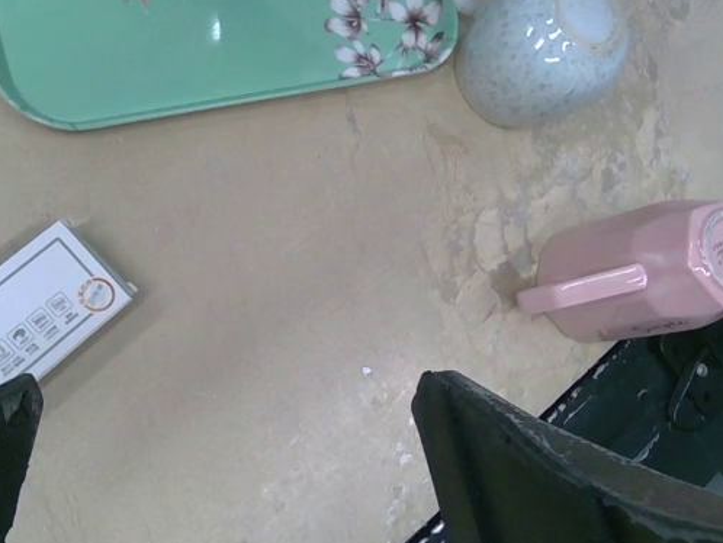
Answer right or left: where is the speckled white mug relative to the small white box at (39, 304) in the photo?
Right.
Would a 0.2 metres advance of the gripper leave its fingertips short of the spot where they're even with the green plastic tray at (266, 12)?
Yes.
Looking at the picture, is the green plastic tray at (266, 12) down or up from the small white box at (39, 304)? Just say which.
Up.
In this image, would the small white box at (39, 304) be right or left of the green plastic tray at (266, 12)?
Left.
